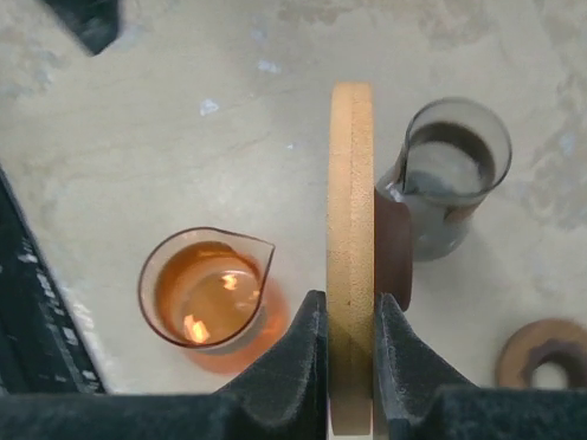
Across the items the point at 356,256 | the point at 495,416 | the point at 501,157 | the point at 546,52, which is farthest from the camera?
the point at 546,52

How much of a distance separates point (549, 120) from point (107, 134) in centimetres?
41.6

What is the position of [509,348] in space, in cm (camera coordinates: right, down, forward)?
(17.1, 10.2, 38.5)

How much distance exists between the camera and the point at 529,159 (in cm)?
46.9

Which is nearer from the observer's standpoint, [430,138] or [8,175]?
[430,138]

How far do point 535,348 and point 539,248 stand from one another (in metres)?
0.098

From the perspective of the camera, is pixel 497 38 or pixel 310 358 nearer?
pixel 310 358

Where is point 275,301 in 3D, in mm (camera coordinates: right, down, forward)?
(-14, 67, 429)

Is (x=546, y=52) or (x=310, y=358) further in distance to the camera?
(x=546, y=52)

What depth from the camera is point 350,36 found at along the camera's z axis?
0.518 metres

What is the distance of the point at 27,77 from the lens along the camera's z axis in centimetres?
50.7

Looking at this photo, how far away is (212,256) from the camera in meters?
0.325

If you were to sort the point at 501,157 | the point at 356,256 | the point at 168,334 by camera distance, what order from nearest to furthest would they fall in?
1. the point at 356,256
2. the point at 168,334
3. the point at 501,157

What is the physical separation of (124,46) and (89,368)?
0.297 m

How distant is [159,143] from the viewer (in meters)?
0.482

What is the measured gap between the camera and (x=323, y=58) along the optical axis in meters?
0.509

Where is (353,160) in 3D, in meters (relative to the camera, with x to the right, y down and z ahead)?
(0.015, -0.015, 0.130)

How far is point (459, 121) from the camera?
0.353m

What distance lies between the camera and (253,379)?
0.279ft

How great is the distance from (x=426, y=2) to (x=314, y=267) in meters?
0.306

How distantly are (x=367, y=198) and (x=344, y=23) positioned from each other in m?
0.443

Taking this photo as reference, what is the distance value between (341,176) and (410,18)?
0.455 m

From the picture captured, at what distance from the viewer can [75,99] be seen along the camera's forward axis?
498 mm
